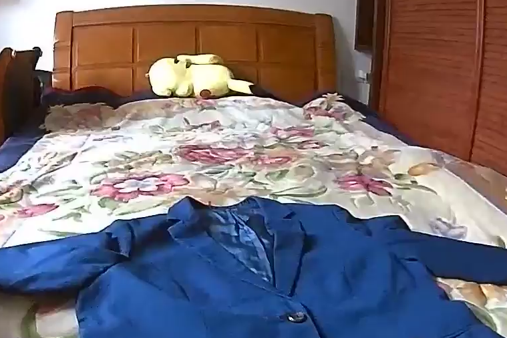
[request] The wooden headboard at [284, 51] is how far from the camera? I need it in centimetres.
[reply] 185.8 cm.
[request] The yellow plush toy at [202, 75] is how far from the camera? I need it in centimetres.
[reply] 167.6 cm.
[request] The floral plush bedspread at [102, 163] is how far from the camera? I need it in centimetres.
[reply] 101.7 cm.
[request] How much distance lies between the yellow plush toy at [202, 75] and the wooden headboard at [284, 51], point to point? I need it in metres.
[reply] 0.482 m.
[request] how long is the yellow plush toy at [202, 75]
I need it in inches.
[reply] 14.1 in.
